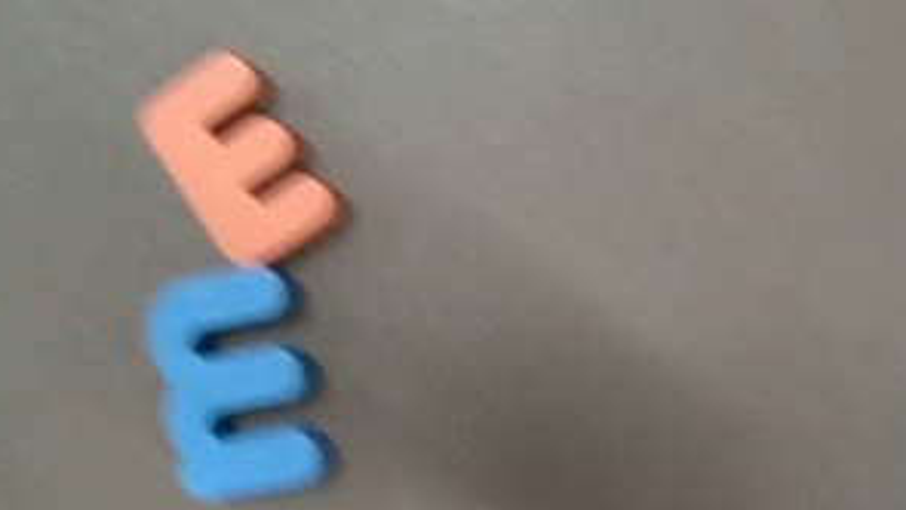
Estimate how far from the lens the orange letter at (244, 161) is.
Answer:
~191mm
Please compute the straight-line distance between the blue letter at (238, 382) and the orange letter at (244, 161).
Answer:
~36mm
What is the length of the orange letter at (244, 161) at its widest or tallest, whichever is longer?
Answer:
~34mm
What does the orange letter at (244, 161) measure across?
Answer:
~21mm
